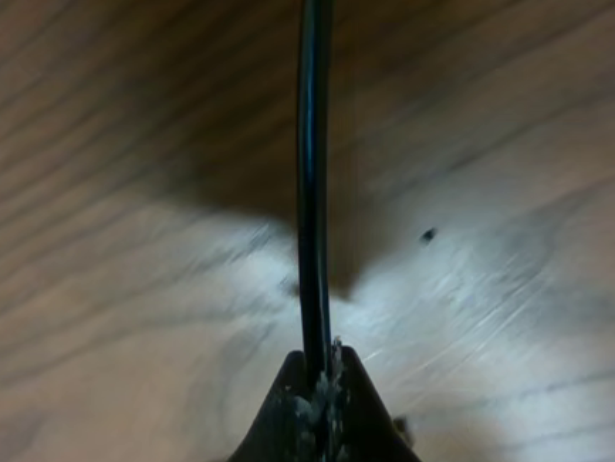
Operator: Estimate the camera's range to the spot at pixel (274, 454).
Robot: ~0.058 metres.
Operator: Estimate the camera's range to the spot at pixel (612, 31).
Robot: ~0.079 metres.
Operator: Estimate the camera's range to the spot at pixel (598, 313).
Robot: ~0.108 metres.
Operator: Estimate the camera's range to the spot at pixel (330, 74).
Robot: ~0.086 metres.
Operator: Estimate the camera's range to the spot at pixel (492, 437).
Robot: ~0.131 metres.
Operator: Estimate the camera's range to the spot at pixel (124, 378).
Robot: ~0.130 metres.
